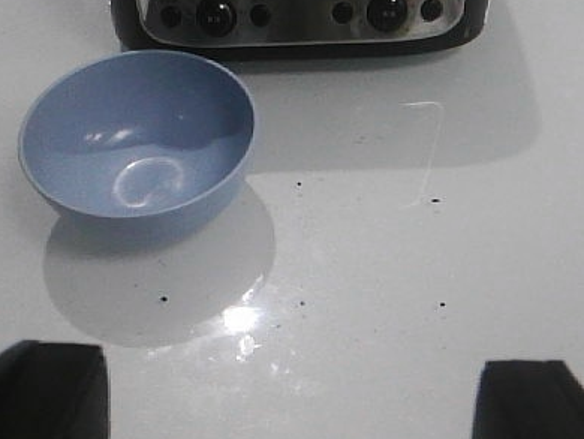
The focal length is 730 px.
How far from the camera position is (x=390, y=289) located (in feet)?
1.367

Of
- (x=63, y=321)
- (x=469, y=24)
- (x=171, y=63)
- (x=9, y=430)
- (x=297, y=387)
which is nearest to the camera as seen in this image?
(x=9, y=430)

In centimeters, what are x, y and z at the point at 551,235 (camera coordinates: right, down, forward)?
(15.5, 1.0, 43.7)

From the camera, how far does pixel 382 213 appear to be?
17.80 inches

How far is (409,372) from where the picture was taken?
38.4cm

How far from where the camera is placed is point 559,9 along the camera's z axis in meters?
0.574

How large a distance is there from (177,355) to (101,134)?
163mm

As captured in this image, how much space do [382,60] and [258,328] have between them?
241 mm

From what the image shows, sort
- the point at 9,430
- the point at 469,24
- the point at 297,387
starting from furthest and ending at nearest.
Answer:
1. the point at 469,24
2. the point at 297,387
3. the point at 9,430

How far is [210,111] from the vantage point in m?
0.476

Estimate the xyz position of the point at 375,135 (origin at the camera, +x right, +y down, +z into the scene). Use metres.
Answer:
(0.056, -0.057, 0.495)

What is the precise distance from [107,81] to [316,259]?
0.573ft

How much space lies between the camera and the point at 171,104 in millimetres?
481

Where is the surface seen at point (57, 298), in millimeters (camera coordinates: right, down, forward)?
(-133, 45, 420)

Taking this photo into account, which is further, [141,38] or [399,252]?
[141,38]

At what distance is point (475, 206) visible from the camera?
0.454 meters

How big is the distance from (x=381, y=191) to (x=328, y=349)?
11.9 centimetres

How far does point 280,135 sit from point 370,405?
0.663 ft

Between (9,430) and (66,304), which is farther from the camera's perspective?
(66,304)

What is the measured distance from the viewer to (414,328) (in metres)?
0.400

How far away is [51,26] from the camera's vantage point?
1.904 feet

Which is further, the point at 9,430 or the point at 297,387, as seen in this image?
the point at 297,387

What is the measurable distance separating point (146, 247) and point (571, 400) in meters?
0.366
